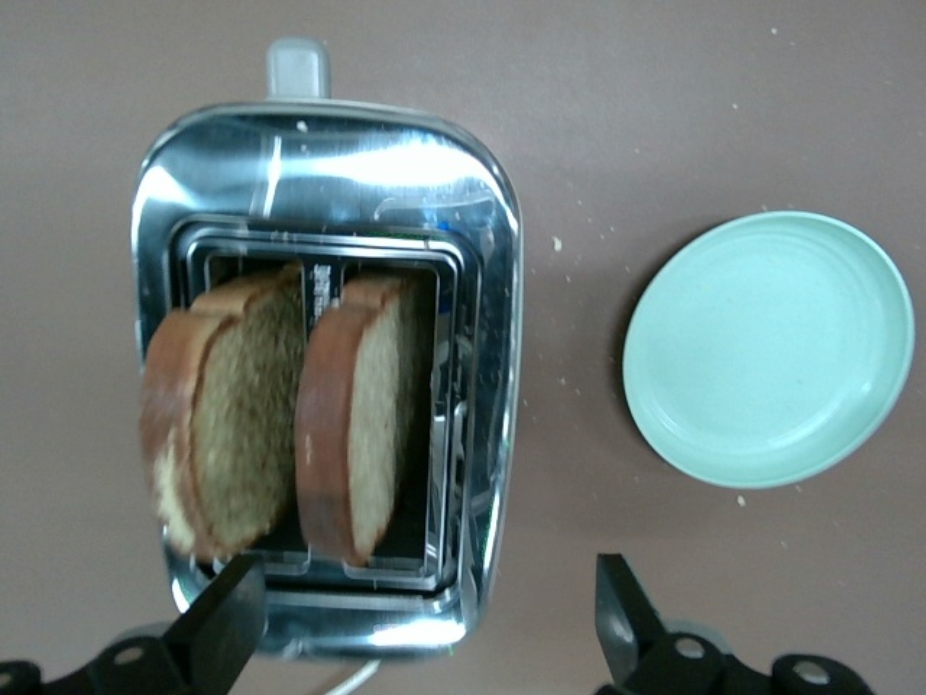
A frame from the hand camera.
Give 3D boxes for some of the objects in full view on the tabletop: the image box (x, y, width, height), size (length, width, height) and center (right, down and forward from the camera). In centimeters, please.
1. mint green plate: [624, 211, 290, 277]; [19.4, 19.2, 2.2]; [21.2, 0.5, 39.6] cm

